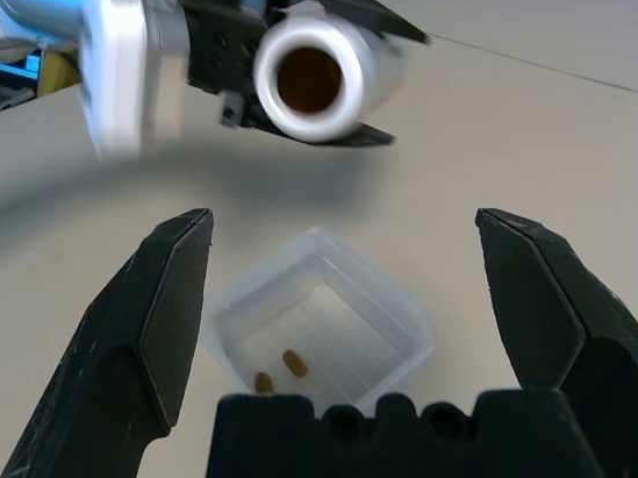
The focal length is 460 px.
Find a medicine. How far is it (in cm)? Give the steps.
Position in the image: (298, 368)
Opposite edges: (285, 351), (304, 376)
Size in the image = √((304 − 285)² + (376 − 351)²) = 31 px
True size ≈ 2.0 cm
Depth = focal length × true size / size in the image = 460 × 2.0 / 31 = 29.7 cm
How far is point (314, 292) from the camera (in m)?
0.331
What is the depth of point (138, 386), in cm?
8.0
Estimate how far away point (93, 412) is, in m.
0.068
